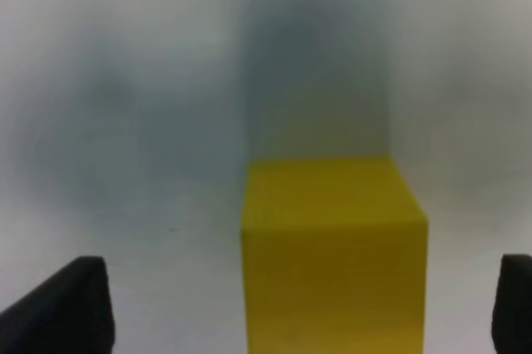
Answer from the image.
To aim at the yellow cube at pixel (335, 255), where should the TCP go, across and up or down? Measure in centimetres. Count left and up as positive. Not visible? Then just say 'absent'.
Answer:
[-0.5, 0.9]
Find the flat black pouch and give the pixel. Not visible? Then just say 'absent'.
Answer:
absent
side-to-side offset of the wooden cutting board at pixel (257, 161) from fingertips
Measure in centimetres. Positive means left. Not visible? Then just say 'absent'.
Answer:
absent
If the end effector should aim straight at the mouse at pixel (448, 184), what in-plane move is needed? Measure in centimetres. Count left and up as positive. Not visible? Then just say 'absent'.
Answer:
absent
